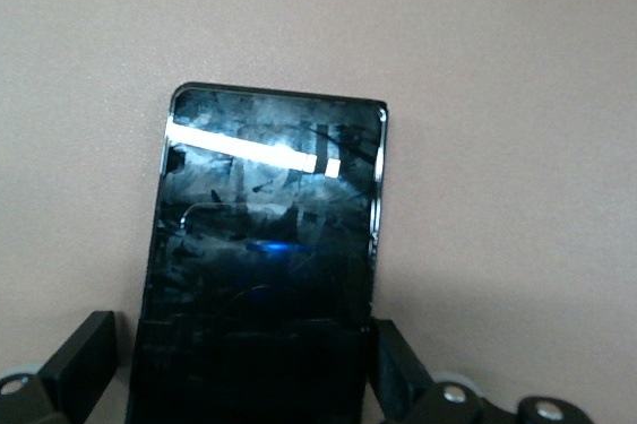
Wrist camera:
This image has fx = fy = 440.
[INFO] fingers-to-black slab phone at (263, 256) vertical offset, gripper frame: Up 3.5 centimeters
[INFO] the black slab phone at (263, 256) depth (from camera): 13.7 centimeters
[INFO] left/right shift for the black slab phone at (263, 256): Right 0.6 centimeters
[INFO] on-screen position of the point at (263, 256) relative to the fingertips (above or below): Above
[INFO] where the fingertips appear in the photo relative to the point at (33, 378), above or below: Above
